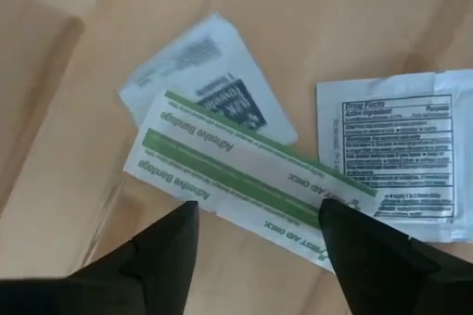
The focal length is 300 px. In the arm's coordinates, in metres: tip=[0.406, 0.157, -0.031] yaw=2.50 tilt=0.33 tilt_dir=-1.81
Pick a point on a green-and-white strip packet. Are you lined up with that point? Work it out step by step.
Green-and-white strip packet: pixel (240, 183)
Where the gripper would land: (266, 209)
Offset right in the image ≈ -0.010 m
Offset up in the image ≈ 0.009 m
Image right, in the arm's axes = (cos(yaw), sin(yaw)) = (cos(2.50), sin(2.50)) = (-0.801, 0.598)
Image up, in the arm's axes = (-sin(yaw), cos(yaw)) = (-0.598, -0.801)
Move = offset right × image right + offset up × image up = -0.010 × (-0.801, 0.598) + 0.009 × (-0.598, -0.801) = (0.003, -0.013) m
Target = tip + move = (0.406, 0.157) + (0.003, -0.013) = (0.409, 0.144) m
Length of the move = √(0.003² + (-0.013)²) = 0.013 m
Lined up (within 0.02 m)? 0.013 < 0.02, so yes
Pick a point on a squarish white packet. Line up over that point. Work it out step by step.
Squarish white packet: pixel (212, 72)
Where the gripper would land: (266, 209)
Offset right in the image ≈ -0.021 m
Offset up in the image ≈ 0.051 m
Image right, in the arm's axes = (cos(yaw), sin(yaw)) = (cos(2.50), sin(2.50)) = (-0.801, 0.598)
Image up, in the arm's axes = (-sin(yaw), cos(yaw)) = (-0.598, -0.801)
Move = offset right × image right + offset up × image up = -0.021 × (-0.801, 0.598) + 0.051 × (-0.598, -0.801) = (-0.014, -0.053) m
Target = tip + move = (0.406, 0.157) + (-0.014, -0.053) = (0.392, 0.104) m
Length of the move = √((-0.014)² + (-0.053)²) = 0.055 m
Lined up to begin with (within 0.02 m)? 0.055 ≥ 0.02, so no
